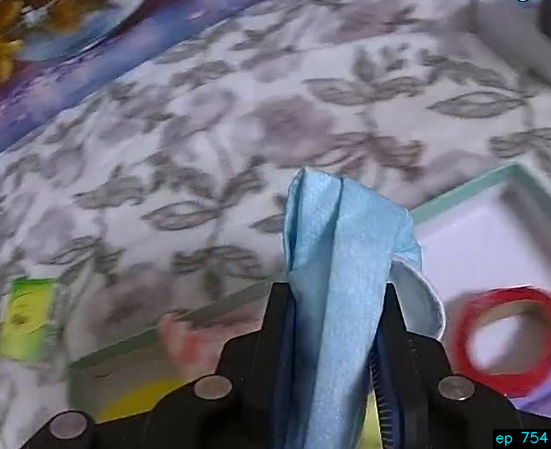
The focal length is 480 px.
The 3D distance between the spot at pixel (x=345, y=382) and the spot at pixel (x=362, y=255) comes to 3 cm.
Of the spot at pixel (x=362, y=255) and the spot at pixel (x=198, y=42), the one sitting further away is the spot at pixel (x=198, y=42).
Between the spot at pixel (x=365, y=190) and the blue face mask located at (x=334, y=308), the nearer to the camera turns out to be the blue face mask located at (x=334, y=308).
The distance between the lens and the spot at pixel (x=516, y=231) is 24 cm.
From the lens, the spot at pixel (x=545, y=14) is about 25 cm away.
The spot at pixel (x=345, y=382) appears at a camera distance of 10 cm.
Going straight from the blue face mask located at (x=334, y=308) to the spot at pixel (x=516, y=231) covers 18 cm.
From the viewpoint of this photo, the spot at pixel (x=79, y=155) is 41 cm away.
